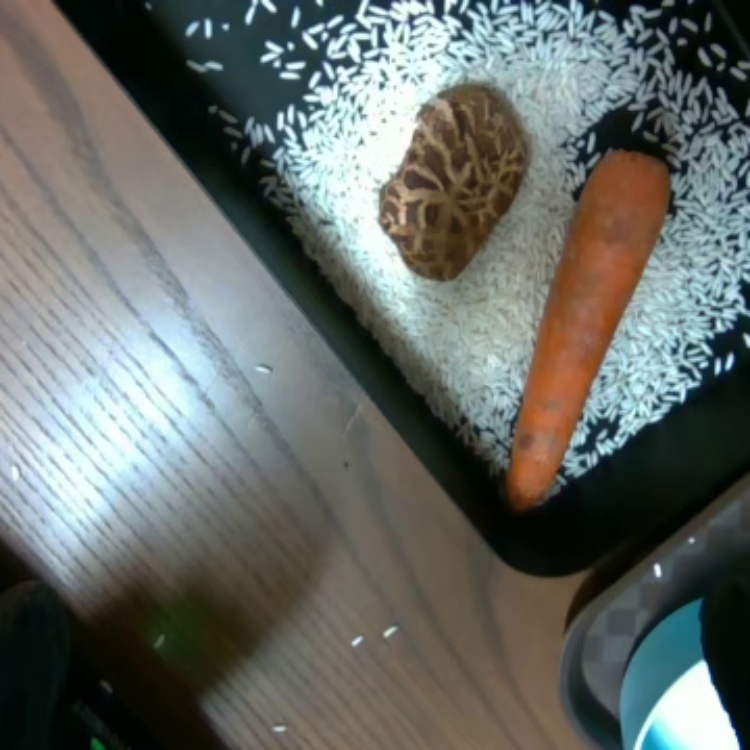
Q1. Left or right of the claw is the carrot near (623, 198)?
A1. Right.

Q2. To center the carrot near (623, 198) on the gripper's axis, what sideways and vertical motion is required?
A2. 7.8cm to the right and 2.7cm up.

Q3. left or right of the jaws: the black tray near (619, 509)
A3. Right.

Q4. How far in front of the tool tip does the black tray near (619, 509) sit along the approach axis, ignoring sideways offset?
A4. 14.2cm.

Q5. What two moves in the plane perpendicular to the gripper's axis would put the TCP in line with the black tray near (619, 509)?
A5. 9.1cm to the right and 8.9cm down.

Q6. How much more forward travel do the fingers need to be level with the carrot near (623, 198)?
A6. 15.3cm.

